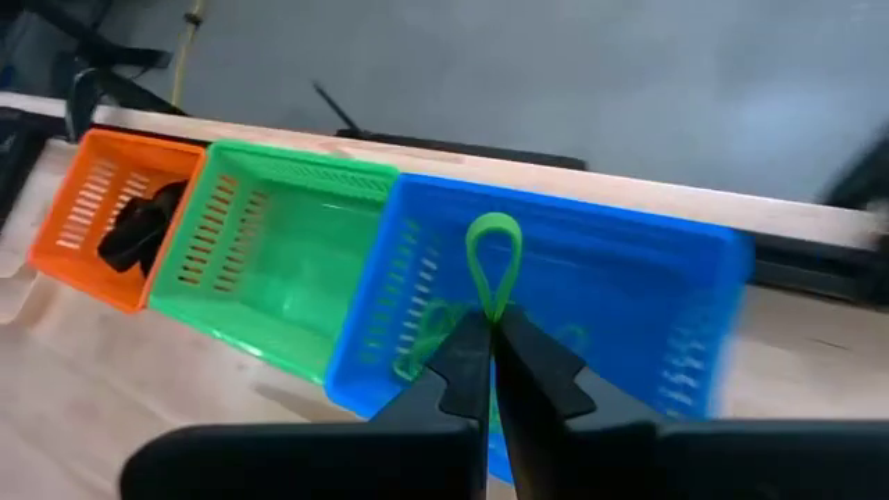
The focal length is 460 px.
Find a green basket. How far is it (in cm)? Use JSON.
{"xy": [275, 235], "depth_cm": 32.5}
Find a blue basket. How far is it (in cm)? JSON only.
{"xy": [628, 289], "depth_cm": 22.5}
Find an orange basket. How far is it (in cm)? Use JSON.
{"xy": [128, 164], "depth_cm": 37.7}
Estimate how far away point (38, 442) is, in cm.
36.2
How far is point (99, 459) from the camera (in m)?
0.332
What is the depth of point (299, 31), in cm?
173.8
